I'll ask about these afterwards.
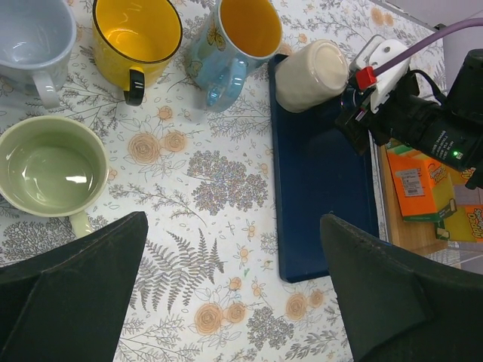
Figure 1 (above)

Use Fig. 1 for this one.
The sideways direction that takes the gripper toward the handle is left.
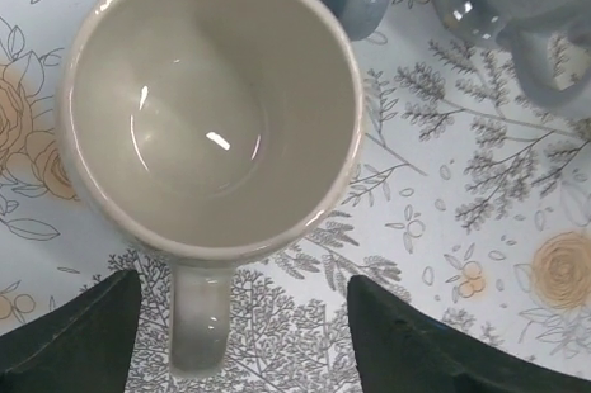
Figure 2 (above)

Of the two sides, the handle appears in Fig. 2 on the left.
